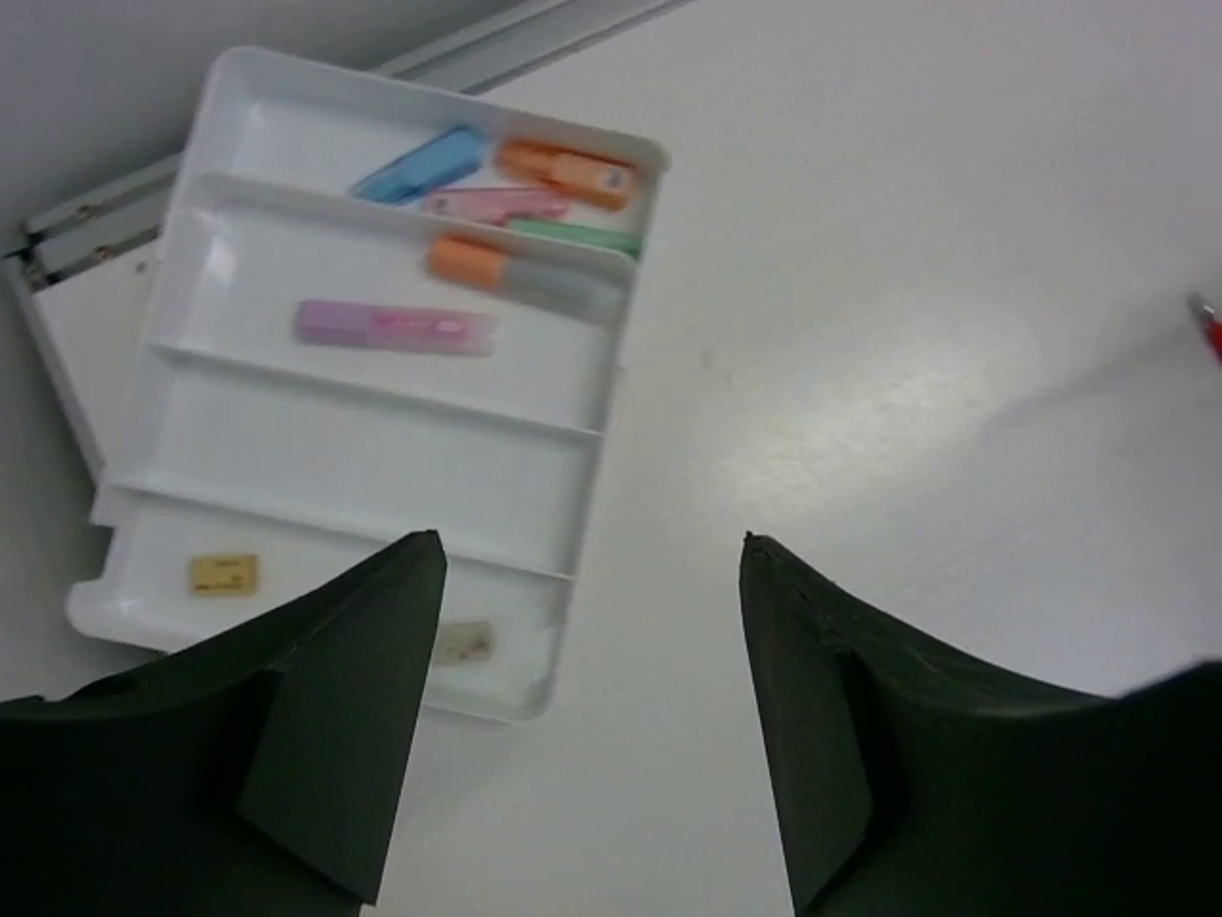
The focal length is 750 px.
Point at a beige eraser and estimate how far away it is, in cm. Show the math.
Position in the image: (218, 574)
Edge pixels: (189, 575), (256, 575)
Size in pixels = 256 - 189 = 67 px
True size ≈ 3.8 cm
Depth = focal length * true size / size in pixels = 750 * 3.8 / 67 = 42.5 cm
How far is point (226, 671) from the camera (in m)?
0.08
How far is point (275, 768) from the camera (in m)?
0.08
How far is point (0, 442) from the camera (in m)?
0.47
